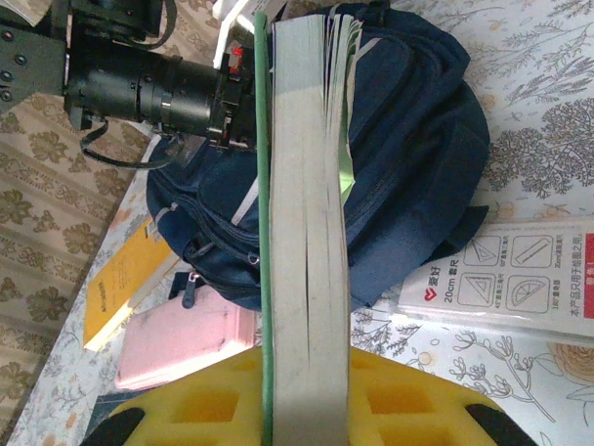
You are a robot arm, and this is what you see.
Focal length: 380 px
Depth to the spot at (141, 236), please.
Roughly 24.4 in from the viewpoint.
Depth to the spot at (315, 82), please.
Roughly 2.7 in from the viewpoint.
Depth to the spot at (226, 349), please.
Roughly 14.1 in from the viewpoint.
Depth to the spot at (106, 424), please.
Roughly 2.4 in from the viewpoint.
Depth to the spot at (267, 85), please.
Roughly 2.8 in from the viewpoint.
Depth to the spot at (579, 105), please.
Roughly 11.3 in from the viewpoint.
